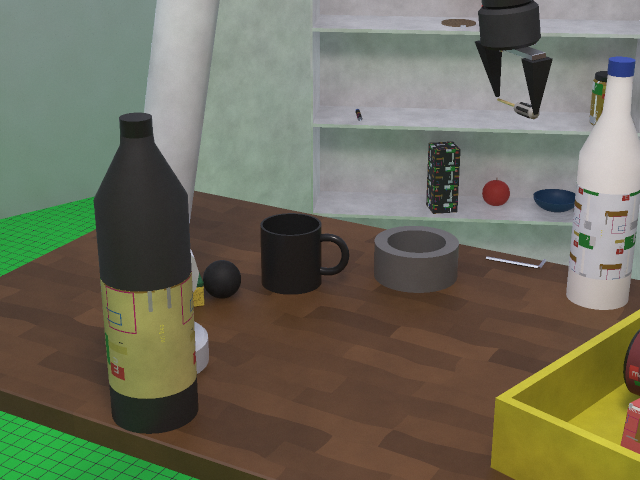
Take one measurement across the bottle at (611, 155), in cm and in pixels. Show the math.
True size ≈ 30.6 cm
Edges: (597, 309), (621, 57)
Size in pixels = √((621 − 597)² + (309 − 57)²) = 253 px
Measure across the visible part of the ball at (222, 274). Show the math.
True size ≈ 4.6 cm
Edges: (222, 260), (222, 297)
Size in pixels = 297 − 260 = 37 px
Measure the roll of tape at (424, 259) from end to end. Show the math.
True size ≈ 10.5 cm
Edges: (374, 259), (457, 259)
Size in pixels = 457 − 374 = 83 px
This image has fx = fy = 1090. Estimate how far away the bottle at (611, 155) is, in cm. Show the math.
Depth = focal length × true size / size in pixels = 1090 × 30.6 / 253 = 131.8 cm
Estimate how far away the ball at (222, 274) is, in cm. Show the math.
Depth = focal length × true size / size in pixels = 1090 × 4.6 / 37 = 135.5 cm
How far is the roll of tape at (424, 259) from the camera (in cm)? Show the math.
Depth = focal length × true size / size in pixels = 1090 × 10.5 / 83 = 137.9 cm
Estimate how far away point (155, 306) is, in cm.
102.8
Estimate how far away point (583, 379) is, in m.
1.09
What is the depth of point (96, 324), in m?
1.30
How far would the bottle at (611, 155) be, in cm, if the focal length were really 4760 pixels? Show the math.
Depth = focal length × true size / size in pixels = 4760 × 30.6 / 253 = 575.7 cm
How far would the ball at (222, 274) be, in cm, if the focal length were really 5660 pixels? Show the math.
Depth = focal length × true size / size in pixels = 5660 × 4.6 / 37 = 703.7 cm
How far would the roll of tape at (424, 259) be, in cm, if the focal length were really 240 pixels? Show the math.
Depth = focal length × true size / size in pixels = 240 × 10.5 / 83 = 30.4 cm
